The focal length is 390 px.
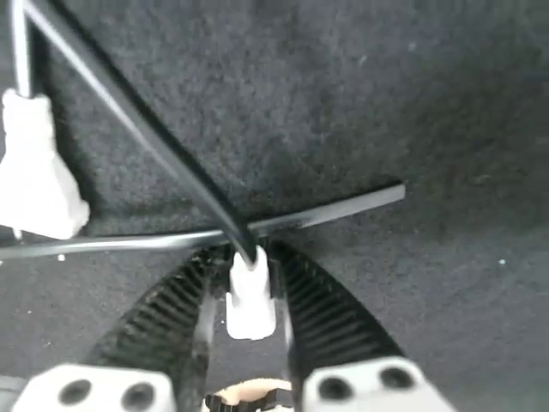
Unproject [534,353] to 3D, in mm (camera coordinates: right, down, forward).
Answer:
(103, 59, 150)

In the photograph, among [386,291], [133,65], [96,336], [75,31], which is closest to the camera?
[75,31]

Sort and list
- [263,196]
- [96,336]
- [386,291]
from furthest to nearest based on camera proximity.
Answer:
[96,336], [386,291], [263,196]

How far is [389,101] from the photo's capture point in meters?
0.088

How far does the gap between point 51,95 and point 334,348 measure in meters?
0.089

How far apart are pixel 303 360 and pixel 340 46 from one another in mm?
67

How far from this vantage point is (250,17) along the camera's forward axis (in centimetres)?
7.9

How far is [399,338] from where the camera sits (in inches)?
5.96

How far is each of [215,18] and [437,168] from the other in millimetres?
64

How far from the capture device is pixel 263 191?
108 millimetres

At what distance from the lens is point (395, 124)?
0.092 meters

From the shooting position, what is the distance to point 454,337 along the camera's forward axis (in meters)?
0.147

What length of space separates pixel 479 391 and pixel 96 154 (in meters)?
0.183

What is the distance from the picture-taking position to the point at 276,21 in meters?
0.079

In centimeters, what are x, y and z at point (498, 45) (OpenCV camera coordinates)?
(4.6, -3.1, 7.8)

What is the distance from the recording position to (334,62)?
0.083 m

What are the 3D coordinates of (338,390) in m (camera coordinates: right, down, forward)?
(0.014, 0.038, 0.078)

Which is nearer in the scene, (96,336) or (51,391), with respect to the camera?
(51,391)

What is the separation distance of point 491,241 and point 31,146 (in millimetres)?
127

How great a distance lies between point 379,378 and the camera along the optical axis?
78mm

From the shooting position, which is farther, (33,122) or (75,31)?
(33,122)

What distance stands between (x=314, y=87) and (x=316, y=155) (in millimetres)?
19

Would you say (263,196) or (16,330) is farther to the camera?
(16,330)
